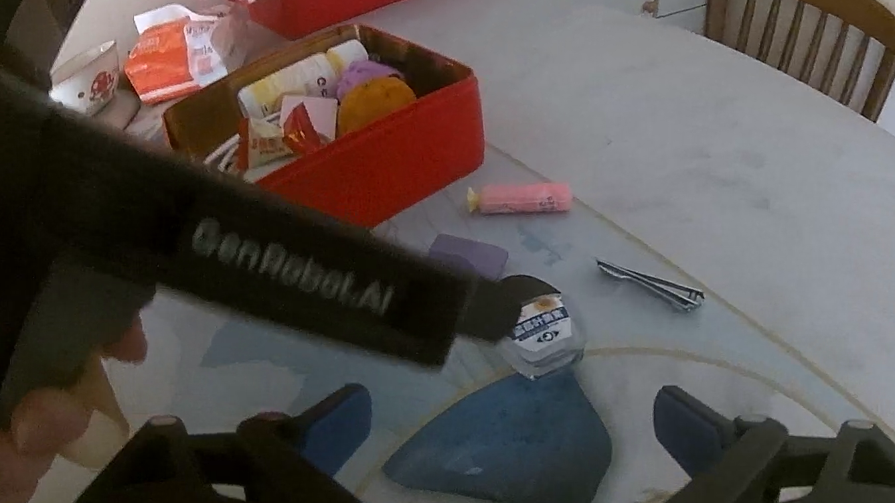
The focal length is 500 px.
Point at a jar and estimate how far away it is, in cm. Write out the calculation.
Location: (542, 341)
Endpoints: (509, 362), (576, 313)
Apparent span = sqrt((576 - 509)^2 + (362 - 313)^2) = 83 px
True span ≈ 3.7 cm
Depth = focal length * true span / apparent span = 500 * 3.7 / 83 = 22.3 cm
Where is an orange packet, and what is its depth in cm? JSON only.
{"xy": [174, 62], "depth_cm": 41.1}
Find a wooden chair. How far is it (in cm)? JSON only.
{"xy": [805, 29], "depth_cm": 80.8}
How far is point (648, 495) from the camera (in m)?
0.178
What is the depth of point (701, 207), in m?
0.286
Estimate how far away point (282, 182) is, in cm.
22.5
